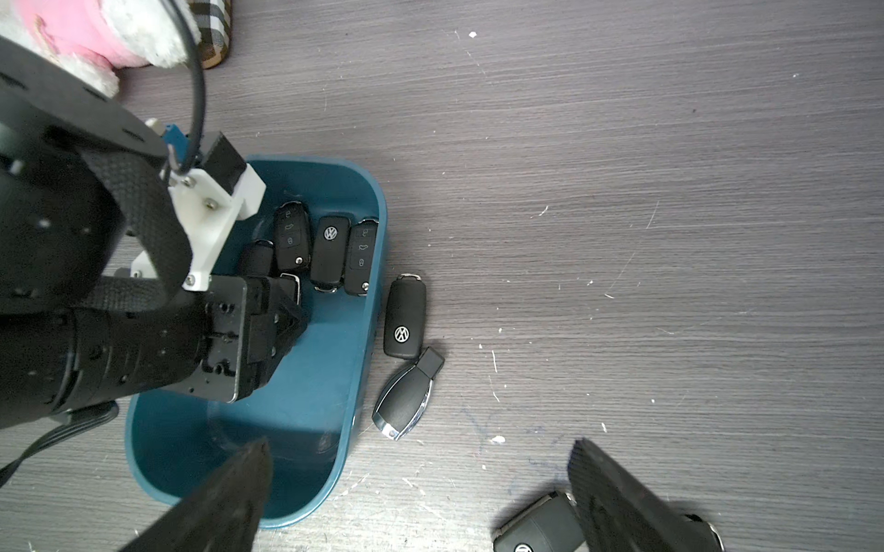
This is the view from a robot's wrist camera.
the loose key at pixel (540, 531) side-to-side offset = 77mm to the right
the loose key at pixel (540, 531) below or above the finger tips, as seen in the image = below
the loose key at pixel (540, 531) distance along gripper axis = 58mm
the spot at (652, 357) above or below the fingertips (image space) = above
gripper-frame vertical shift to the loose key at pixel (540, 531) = 156mm down
